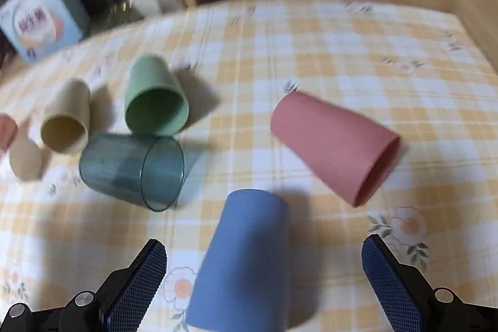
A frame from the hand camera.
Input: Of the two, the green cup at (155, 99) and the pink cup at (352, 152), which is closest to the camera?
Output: The pink cup is closer to the camera.
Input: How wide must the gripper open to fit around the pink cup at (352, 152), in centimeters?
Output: Somewhere near 5.9 centimeters.
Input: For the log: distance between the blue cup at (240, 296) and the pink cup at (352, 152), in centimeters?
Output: About 12.3 centimeters, straight-line.
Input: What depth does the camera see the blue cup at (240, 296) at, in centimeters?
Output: That's 14.6 centimeters.
